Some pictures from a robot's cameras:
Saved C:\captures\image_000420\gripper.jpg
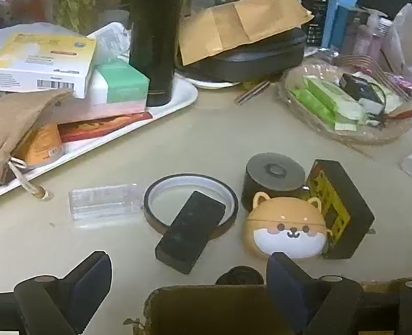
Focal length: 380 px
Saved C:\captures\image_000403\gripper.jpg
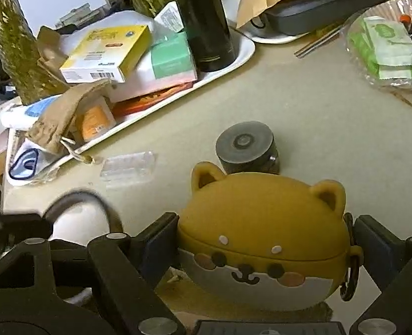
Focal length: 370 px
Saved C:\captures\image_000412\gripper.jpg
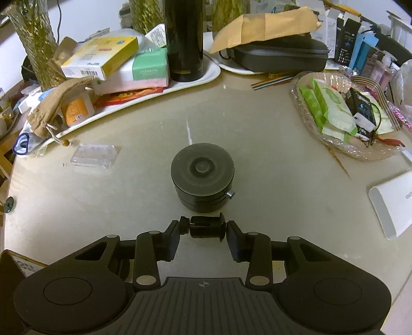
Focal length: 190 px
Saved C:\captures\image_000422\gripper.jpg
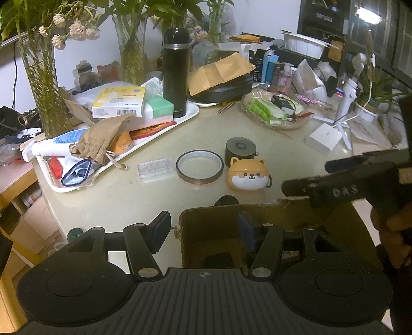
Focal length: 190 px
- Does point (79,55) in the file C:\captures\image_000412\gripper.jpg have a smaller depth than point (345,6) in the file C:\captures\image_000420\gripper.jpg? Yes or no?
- Yes
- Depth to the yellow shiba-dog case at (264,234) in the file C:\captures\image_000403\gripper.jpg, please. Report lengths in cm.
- 10.8 cm
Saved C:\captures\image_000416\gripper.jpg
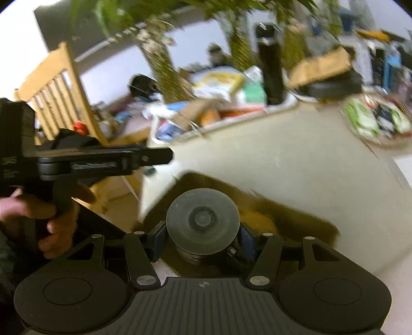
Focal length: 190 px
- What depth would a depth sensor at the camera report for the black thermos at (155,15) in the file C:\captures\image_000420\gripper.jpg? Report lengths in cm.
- 44.7 cm
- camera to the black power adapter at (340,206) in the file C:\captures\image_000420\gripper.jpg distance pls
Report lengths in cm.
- 31.1 cm
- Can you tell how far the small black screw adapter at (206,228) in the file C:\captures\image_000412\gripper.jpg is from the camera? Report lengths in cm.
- 13.6 cm
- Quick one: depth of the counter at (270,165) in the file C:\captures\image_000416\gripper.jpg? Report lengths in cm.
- 36.6 cm
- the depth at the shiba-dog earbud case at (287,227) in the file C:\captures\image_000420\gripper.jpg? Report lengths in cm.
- 29.3 cm
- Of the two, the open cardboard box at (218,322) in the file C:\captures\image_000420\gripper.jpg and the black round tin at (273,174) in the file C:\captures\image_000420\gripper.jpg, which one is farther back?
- The black round tin
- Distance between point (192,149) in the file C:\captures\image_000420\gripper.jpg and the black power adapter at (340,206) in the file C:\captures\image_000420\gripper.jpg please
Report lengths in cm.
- 19.8 cm
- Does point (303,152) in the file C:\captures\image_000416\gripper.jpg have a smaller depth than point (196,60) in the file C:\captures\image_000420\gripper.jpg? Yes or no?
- Yes
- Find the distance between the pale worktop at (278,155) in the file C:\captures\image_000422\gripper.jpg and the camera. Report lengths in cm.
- 41.3 cm
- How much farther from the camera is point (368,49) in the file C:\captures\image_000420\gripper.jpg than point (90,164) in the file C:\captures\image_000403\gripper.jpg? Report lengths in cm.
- 24.5 cm
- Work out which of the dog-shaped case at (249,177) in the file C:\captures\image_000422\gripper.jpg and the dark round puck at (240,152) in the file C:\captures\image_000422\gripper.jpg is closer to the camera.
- The dog-shaped case
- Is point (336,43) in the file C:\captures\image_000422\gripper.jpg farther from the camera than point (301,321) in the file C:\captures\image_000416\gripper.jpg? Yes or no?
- Yes
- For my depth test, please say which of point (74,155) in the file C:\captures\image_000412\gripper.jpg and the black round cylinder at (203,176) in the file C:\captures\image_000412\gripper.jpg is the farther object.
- Point (74,155) in the file C:\captures\image_000412\gripper.jpg
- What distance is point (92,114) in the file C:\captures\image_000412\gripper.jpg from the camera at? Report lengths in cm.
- 26.2 cm
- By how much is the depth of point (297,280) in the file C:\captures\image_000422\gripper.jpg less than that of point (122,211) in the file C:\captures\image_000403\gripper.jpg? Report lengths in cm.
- 36.2 cm
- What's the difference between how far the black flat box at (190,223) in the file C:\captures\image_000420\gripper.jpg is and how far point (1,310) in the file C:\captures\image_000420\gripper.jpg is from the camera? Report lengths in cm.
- 22.8 cm
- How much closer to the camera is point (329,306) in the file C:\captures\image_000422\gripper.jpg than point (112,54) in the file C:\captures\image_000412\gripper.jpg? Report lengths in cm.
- 19.0 cm
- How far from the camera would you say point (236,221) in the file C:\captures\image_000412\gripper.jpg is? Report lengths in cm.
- 19.0 cm
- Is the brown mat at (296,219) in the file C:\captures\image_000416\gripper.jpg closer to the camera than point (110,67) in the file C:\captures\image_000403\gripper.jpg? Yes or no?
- Yes
